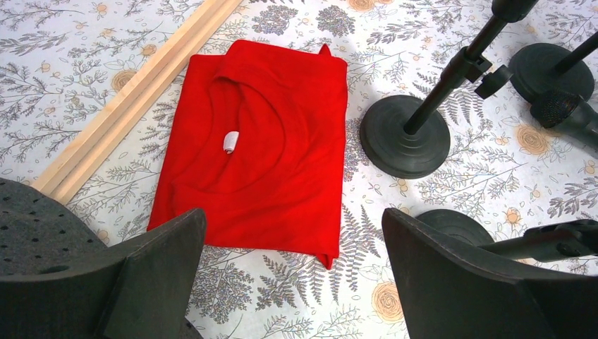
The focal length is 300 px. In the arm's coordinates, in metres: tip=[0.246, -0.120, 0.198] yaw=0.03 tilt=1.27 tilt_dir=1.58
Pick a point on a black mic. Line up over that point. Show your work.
Black mic: at (563, 113)
Spot straight below the gripper: (285, 257)
Error right in the picture ≈ 0.337 m
Error up in the picture ≈ 0.171 m
Picture right, in the arm's axes = (cos(yaw), sin(yaw)) = (cos(0.03), sin(0.03)) = (1.000, 0.030)
Picture up, in the arm's axes = (-sin(yaw), cos(yaw)) = (-0.030, 1.000)
Move = error right * picture right + error up * picture up = 0.337 * (1.000, 0.030) + 0.171 * (-0.030, 1.000) = (0.332, 0.181) m
Target = tip + move = (0.246, -0.120) + (0.332, 0.181) = (0.578, 0.061) m
Length of the move = sqrt(0.332^2 + 0.181^2) = 0.378 m
Lined up before the move (within 0.02 m)? 0.378 >= 0.02, so no
